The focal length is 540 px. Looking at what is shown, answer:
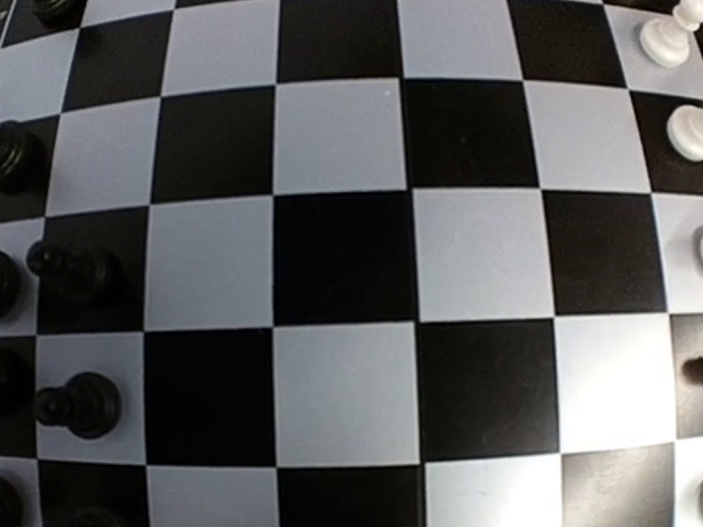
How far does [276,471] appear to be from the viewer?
0.112m

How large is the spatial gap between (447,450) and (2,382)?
0.359 ft

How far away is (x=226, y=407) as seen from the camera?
116 mm

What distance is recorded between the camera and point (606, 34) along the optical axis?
138 millimetres

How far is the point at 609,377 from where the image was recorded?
0.115m

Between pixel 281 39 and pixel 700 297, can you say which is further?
pixel 281 39

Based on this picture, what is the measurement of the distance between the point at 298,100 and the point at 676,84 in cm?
10.9

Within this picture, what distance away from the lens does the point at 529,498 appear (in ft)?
0.357

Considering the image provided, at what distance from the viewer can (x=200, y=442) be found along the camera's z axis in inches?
4.50

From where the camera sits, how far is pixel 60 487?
0.112 meters

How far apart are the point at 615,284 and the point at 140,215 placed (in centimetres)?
11.8

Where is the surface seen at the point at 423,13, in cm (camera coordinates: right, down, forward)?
(2.0, -7.0, 14.0)

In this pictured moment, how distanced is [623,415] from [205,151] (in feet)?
0.396

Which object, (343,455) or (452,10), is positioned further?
(452,10)

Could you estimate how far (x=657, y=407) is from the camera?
0.112 metres

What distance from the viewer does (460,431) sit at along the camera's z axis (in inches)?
4.46

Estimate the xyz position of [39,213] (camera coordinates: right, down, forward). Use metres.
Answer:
(-0.084, -0.015, 0.129)

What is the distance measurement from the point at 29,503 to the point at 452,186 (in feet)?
0.436

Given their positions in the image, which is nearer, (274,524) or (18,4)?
(274,524)

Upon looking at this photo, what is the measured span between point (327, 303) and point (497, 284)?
3.9cm

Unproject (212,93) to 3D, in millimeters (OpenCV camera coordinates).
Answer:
(-37, -45, 136)
